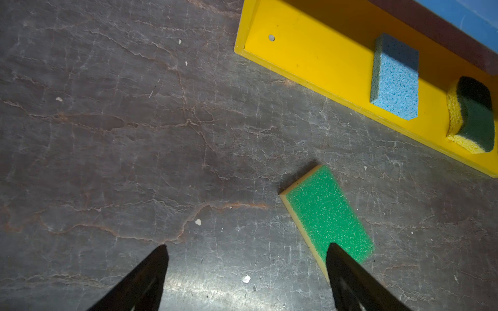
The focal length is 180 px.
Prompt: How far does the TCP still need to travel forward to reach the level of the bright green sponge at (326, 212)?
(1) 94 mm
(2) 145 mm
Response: (1) 94 mm

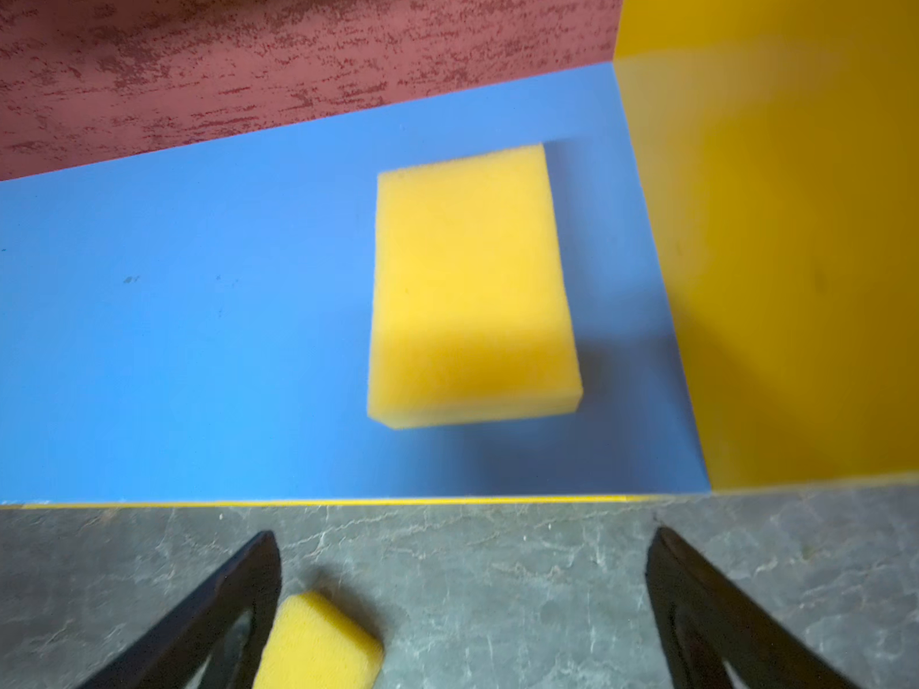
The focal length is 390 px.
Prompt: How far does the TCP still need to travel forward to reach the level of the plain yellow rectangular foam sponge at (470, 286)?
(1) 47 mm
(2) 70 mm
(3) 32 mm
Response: (2) 70 mm

